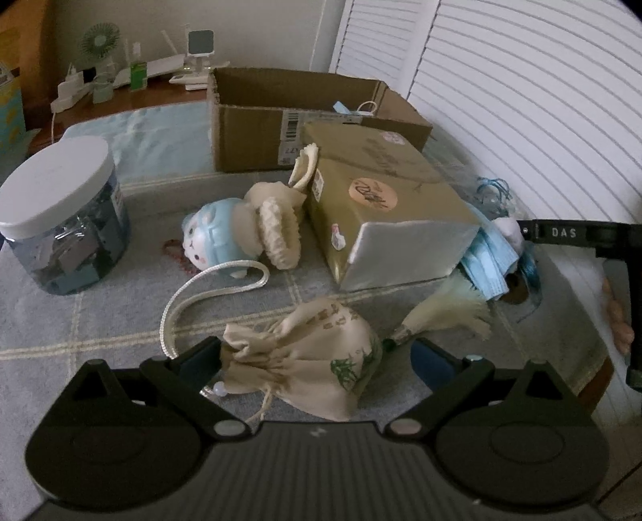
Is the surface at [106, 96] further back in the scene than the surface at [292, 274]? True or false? True.
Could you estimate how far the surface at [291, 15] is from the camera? Its depth is about 66.8 cm.
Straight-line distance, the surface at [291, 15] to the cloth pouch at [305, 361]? Approximately 98.5 cm.
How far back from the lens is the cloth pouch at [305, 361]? 13.1 cm from the camera.
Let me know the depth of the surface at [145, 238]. It's roughly 19.5 cm from the lens.
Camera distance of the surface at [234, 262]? Somewhere near 16.2 cm.
